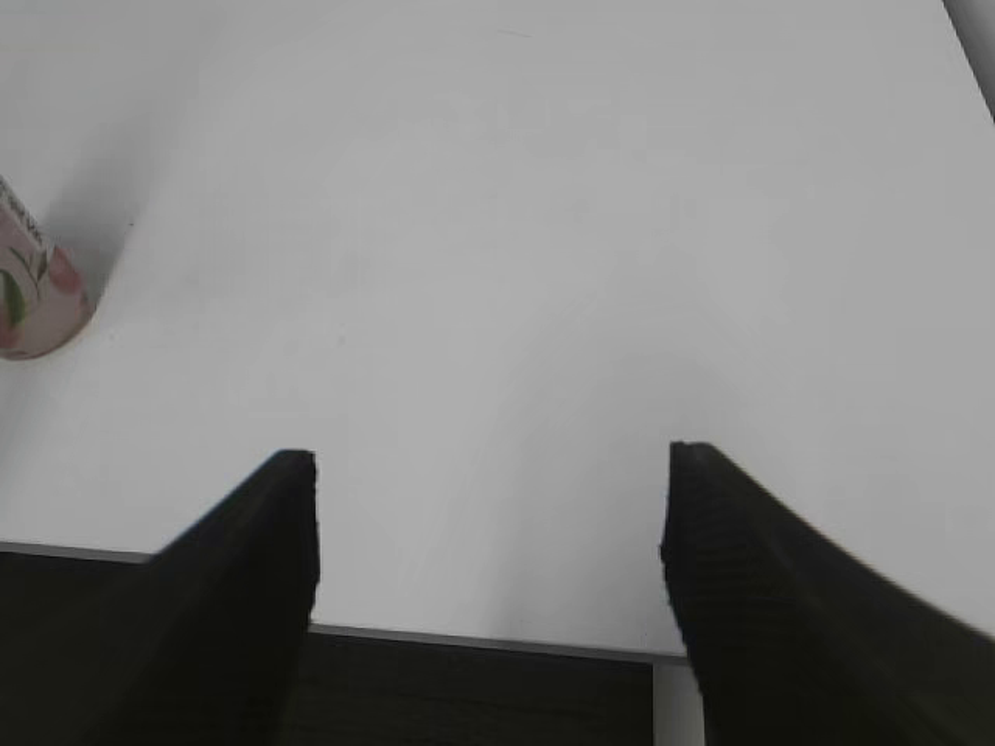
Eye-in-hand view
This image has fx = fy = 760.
The gripper's remaining advance to be level with the bottle at 34,286 is 28 centimeters.
To be in line with the bottle at 34,286, the fingertips should slide 23 centimeters left.
